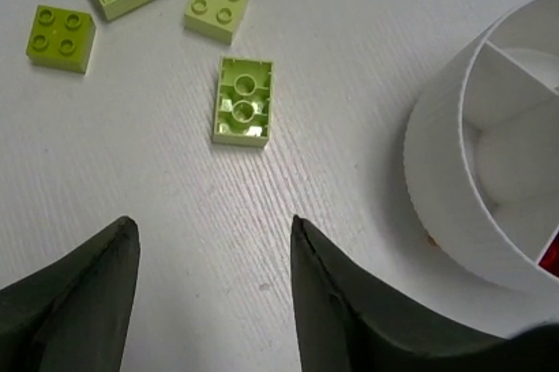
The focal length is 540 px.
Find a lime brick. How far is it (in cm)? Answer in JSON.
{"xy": [62, 37], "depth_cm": 31.1}
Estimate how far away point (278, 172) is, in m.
0.324
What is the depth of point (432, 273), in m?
0.319
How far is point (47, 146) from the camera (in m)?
0.317
